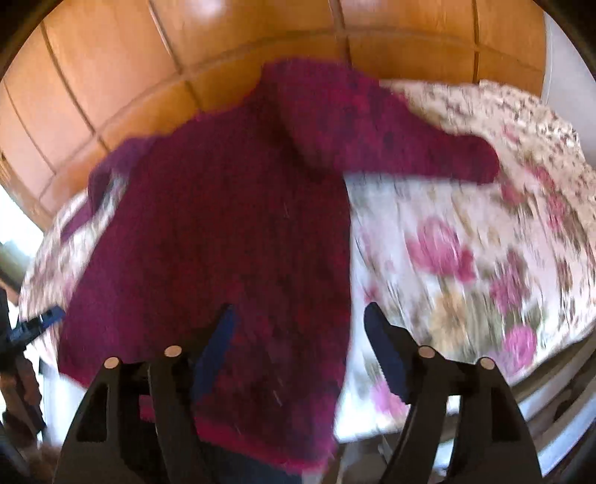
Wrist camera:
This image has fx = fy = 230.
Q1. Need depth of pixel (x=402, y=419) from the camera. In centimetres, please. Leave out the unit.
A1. 11.8

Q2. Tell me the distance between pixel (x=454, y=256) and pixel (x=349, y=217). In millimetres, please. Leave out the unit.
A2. 104

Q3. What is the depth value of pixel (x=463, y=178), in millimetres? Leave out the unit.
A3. 203

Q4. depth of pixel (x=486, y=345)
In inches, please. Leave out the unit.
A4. 4.9

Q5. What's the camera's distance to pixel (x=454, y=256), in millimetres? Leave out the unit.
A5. 169

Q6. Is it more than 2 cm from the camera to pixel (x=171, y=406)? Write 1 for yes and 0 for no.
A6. 1

